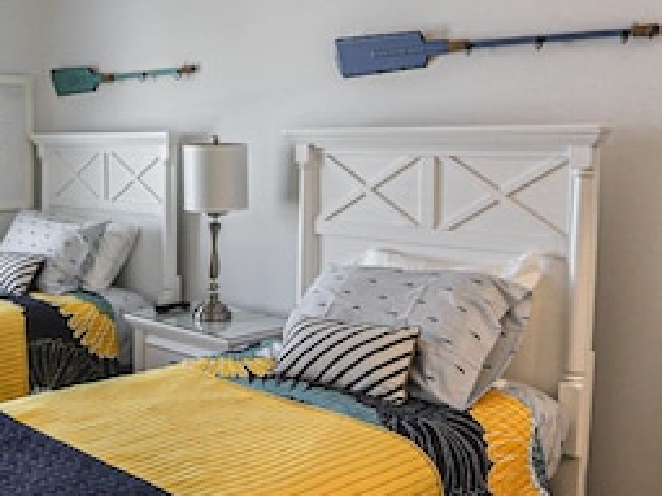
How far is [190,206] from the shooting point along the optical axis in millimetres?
3400

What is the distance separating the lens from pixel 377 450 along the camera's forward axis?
209cm

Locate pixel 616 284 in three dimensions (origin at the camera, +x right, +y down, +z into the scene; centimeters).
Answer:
(84, 11, 288)

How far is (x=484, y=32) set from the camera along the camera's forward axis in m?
3.07

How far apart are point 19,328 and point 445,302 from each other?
67.5 inches

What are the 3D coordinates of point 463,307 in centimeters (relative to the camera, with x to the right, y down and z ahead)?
(35, 17, 257)

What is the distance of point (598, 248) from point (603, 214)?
0.10 m

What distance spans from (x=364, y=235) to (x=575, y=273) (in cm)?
77

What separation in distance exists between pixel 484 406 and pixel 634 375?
1.98ft

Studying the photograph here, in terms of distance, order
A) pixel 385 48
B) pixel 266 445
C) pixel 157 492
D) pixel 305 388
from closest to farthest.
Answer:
pixel 157 492
pixel 266 445
pixel 305 388
pixel 385 48

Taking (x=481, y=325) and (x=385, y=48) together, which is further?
(x=385, y=48)

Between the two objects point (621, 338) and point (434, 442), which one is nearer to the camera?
point (434, 442)

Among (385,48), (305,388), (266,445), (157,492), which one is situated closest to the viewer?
(157,492)

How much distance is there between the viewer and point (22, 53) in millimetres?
4589

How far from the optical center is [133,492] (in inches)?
66.8

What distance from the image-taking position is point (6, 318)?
3.31m

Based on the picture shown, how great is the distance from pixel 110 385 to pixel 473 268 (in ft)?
3.98

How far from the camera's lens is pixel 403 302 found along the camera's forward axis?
8.68ft

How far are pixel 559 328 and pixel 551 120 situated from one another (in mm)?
654

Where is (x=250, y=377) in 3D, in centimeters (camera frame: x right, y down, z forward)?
(-25, 39, 263)

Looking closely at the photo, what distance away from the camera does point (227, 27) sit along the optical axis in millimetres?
3782

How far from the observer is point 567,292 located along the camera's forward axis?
9.10 ft

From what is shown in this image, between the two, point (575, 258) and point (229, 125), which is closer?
point (575, 258)
